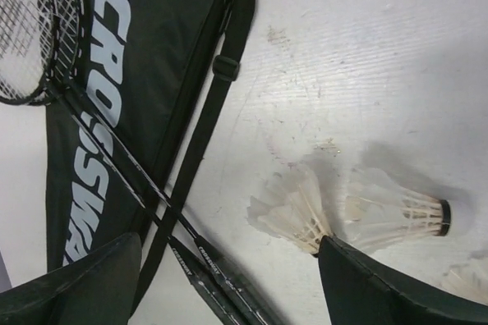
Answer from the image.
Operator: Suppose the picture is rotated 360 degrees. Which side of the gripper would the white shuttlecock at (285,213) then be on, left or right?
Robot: right
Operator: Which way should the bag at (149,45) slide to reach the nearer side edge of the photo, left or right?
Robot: left
